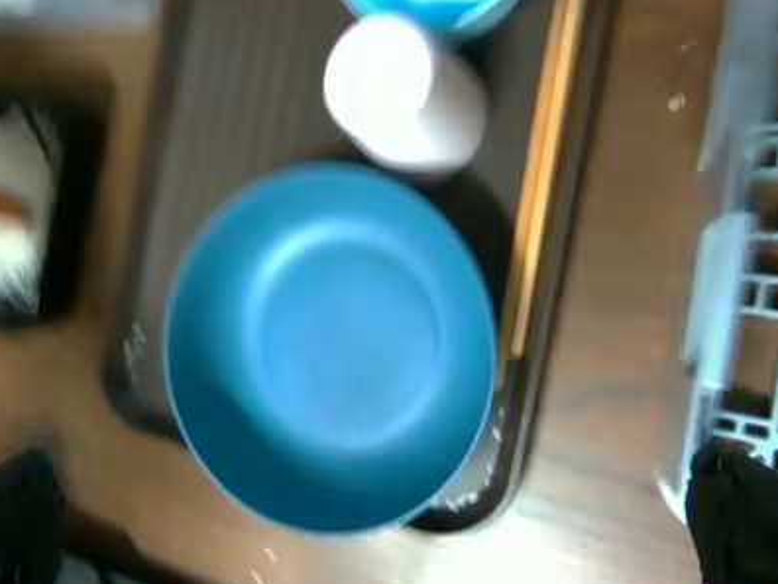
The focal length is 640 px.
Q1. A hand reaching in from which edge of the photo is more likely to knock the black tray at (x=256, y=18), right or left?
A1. left

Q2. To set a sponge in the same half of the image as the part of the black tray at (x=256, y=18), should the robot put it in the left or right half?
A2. left

